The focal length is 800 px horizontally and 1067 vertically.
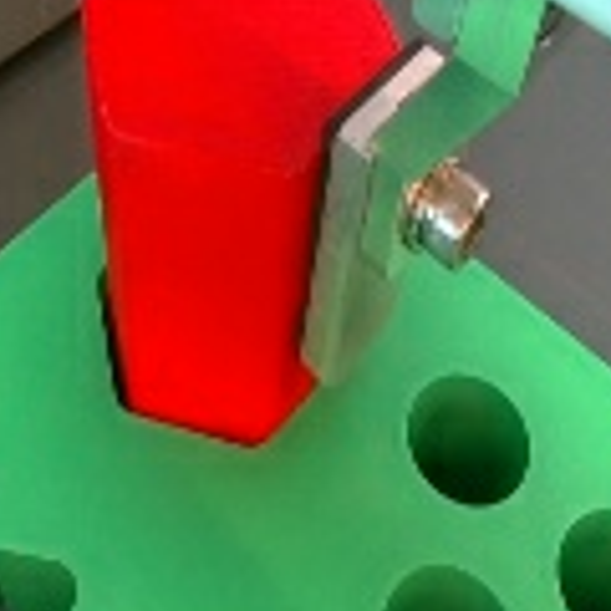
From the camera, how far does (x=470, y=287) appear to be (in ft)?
0.558

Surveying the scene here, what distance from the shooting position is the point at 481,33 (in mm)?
108

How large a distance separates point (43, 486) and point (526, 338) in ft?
0.312

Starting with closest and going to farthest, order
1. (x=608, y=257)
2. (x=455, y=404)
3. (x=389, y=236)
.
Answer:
1. (x=389, y=236)
2. (x=455, y=404)
3. (x=608, y=257)

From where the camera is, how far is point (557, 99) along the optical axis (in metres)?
0.280

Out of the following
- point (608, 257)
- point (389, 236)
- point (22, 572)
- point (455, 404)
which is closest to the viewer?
point (389, 236)

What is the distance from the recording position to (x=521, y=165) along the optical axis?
0.263 meters

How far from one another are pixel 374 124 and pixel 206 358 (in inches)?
1.67

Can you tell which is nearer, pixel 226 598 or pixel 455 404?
pixel 226 598

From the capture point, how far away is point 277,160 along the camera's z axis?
0.359ft

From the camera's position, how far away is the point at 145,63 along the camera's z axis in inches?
4.61

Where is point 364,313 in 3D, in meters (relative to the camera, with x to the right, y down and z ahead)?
(0.009, 0.001, 0.127)

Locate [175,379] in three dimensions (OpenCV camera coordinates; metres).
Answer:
(-0.023, 0.010, 0.138)

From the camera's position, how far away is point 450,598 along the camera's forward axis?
140mm

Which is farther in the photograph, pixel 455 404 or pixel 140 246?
pixel 455 404

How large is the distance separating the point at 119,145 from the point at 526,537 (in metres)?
0.083

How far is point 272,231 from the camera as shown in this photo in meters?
0.115

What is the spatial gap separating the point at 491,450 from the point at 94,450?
0.256 feet

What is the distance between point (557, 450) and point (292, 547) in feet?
0.164

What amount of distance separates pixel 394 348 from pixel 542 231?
0.104 m

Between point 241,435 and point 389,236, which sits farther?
point 241,435

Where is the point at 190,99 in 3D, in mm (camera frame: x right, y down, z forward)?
(-16, -22, 114)

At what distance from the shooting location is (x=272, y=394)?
5.40 inches
